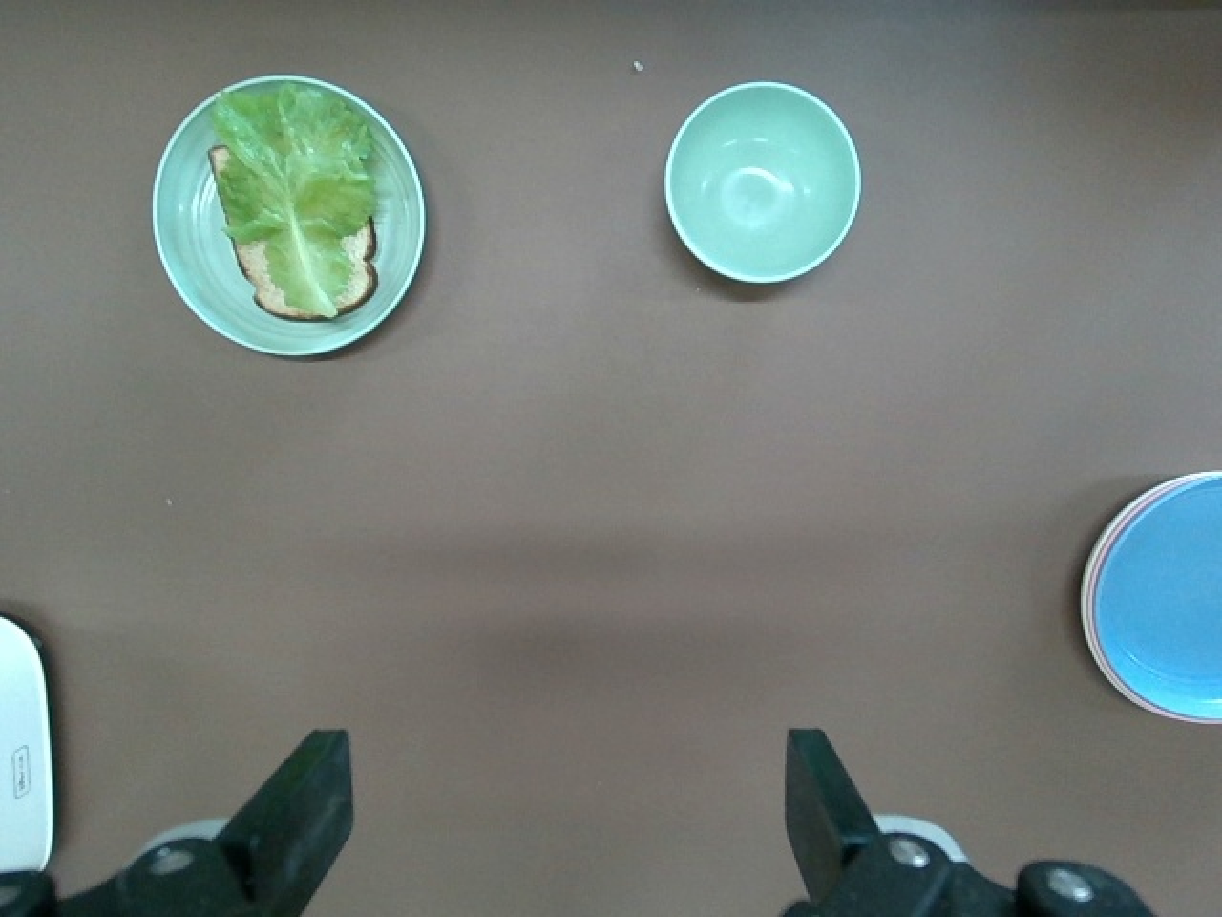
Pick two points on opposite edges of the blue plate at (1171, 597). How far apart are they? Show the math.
Real size ≈ 17.1 cm
Edges: (1150, 490), (1150, 711)
Size in the image = 711 - 490 = 221 px
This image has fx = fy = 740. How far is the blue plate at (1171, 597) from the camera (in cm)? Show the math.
Distance from the camera = focal length * real size / size in the image = 740 * 17.1 / 221 = 57.3 cm
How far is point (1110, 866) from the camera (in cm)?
60.6
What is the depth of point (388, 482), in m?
0.577
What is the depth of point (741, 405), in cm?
57.1
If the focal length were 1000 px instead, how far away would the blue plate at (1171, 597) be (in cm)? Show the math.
Distance from the camera = focal length * real size / size in the image = 1000 * 17.1 / 221 = 77.4 cm
